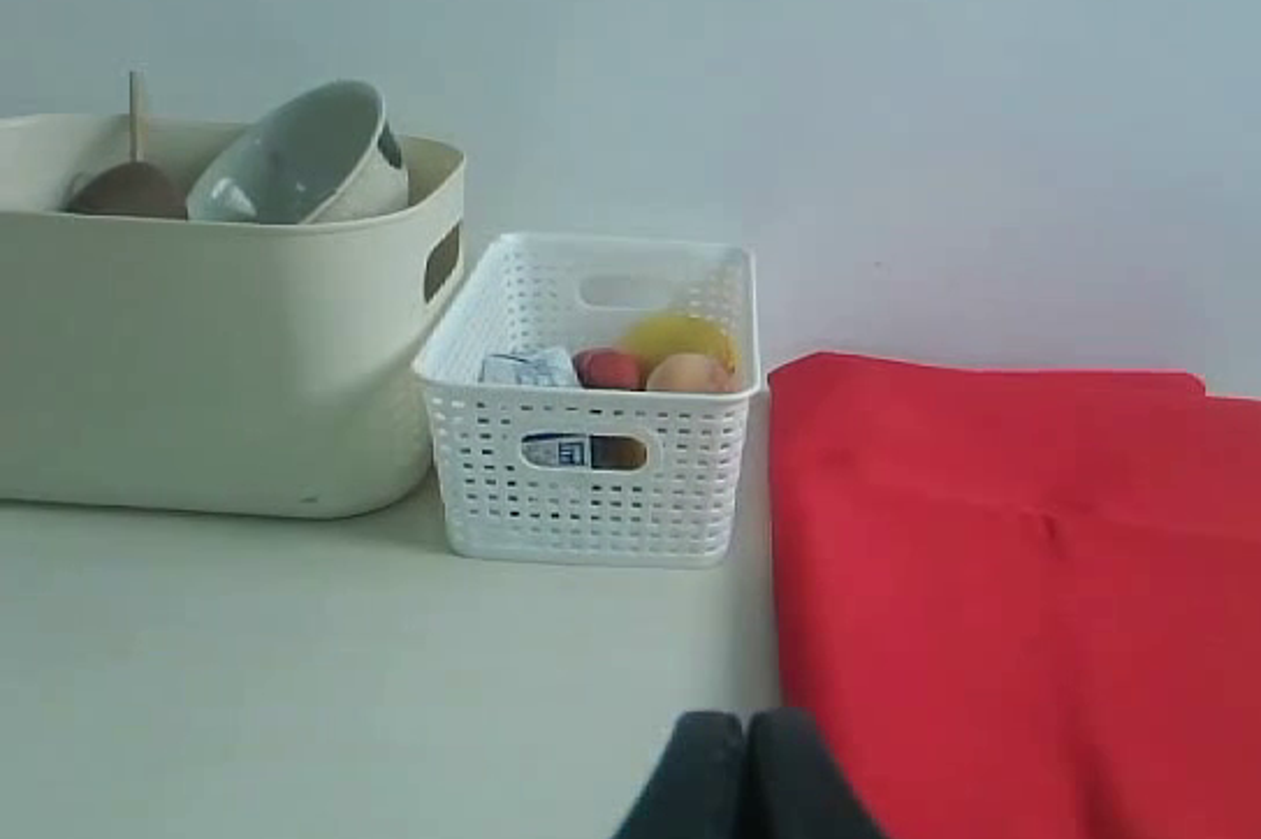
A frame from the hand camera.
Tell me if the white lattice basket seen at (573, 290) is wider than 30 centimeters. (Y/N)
N

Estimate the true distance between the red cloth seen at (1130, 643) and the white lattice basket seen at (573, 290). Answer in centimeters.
36.5 centimeters

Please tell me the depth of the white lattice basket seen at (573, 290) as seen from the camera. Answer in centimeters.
About 66.2 centimeters from the camera.

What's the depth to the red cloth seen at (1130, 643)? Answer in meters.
About 0.467 meters.

